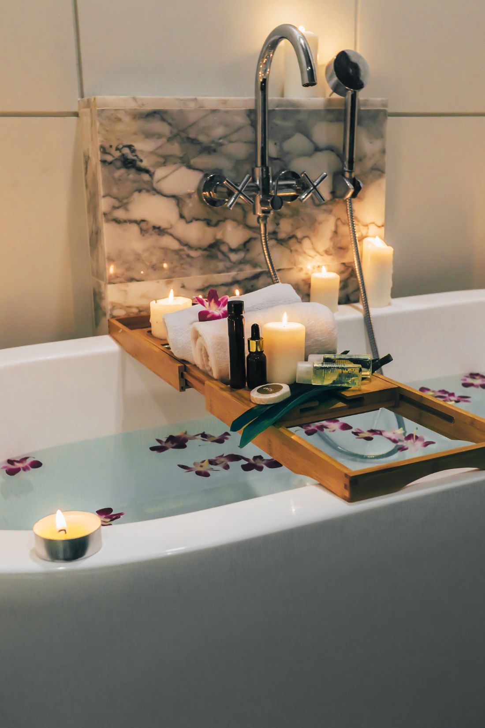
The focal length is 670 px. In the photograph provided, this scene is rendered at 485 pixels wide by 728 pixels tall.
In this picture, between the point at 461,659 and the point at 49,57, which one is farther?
the point at 49,57

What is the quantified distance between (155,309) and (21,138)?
0.55 metres

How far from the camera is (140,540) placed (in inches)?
31.4

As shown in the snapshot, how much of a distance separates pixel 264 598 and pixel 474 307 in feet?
4.73

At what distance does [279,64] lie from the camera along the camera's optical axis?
180 cm

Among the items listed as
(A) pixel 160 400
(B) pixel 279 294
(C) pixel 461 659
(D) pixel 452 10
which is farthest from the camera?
(D) pixel 452 10

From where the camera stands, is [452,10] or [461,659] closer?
[461,659]

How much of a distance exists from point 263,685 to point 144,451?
773 millimetres

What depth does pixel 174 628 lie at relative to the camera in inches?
30.9

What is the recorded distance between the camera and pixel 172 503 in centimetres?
134

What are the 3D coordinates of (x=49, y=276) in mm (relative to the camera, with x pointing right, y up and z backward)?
(-500, 227, -1724)

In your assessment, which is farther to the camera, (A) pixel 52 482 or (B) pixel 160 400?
(B) pixel 160 400

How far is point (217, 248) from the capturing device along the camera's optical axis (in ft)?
5.77

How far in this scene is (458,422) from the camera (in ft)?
3.33

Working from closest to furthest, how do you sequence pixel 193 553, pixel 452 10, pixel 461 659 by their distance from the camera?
pixel 193 553 → pixel 461 659 → pixel 452 10

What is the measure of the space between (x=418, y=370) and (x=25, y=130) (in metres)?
1.24

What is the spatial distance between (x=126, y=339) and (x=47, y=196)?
433 mm

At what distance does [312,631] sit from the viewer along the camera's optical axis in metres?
0.84

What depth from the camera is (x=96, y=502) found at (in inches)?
51.9

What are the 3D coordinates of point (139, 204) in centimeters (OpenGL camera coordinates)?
(-25, 39, -163)

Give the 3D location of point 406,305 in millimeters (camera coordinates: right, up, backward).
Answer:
(478, 171, -1941)

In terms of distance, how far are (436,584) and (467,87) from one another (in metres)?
1.75

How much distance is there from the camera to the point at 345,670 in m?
0.88
